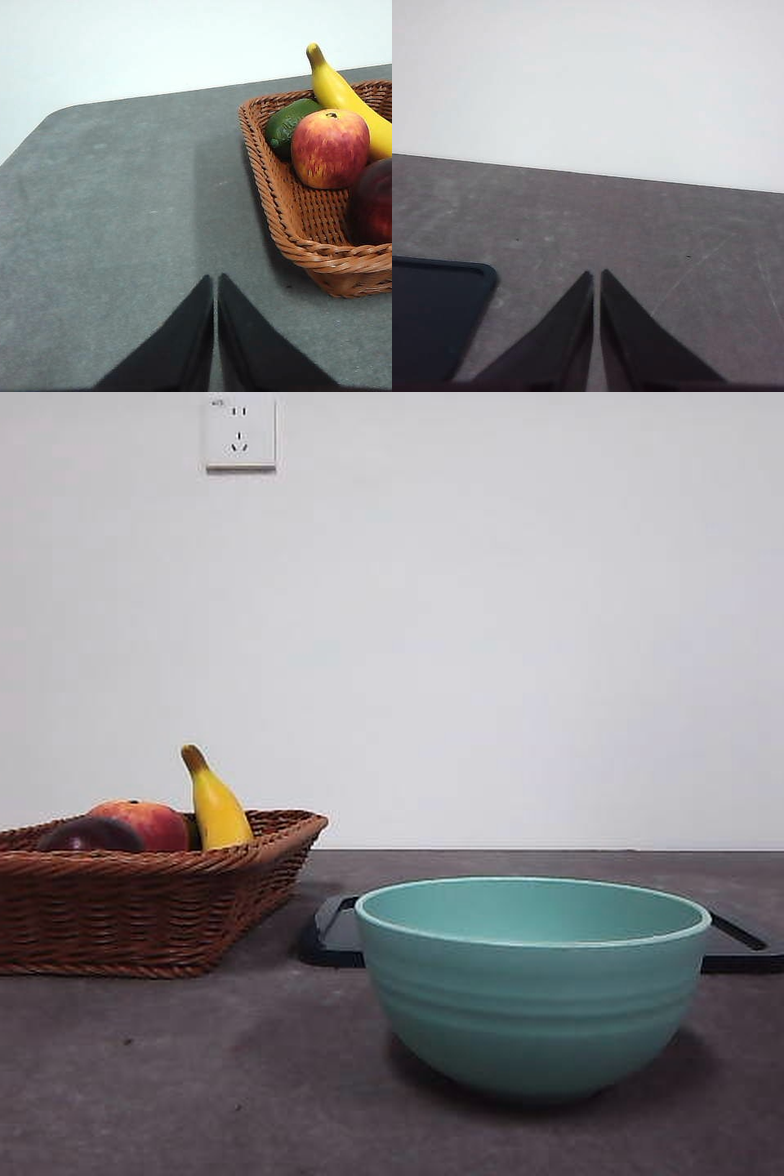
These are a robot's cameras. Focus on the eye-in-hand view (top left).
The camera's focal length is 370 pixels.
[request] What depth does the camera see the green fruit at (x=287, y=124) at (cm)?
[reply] around 37.6 centimeters
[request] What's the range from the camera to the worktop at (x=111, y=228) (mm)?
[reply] around 361 millimeters
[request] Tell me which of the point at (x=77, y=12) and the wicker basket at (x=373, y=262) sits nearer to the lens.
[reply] the wicker basket at (x=373, y=262)
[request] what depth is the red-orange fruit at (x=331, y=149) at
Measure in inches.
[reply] around 12.2 inches
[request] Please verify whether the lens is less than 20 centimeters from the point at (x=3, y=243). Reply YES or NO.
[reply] NO
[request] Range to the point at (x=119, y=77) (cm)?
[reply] around 68.5 centimeters
